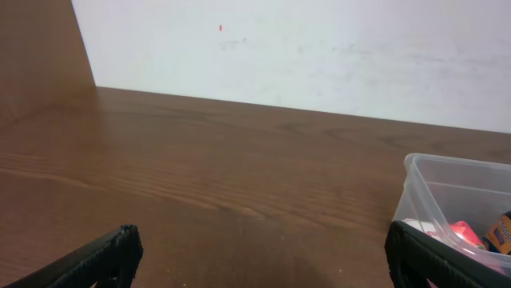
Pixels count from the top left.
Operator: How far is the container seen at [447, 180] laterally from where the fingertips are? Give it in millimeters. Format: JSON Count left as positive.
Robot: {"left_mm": -221}
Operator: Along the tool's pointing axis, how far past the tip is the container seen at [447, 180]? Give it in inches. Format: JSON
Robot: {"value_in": 7.1}
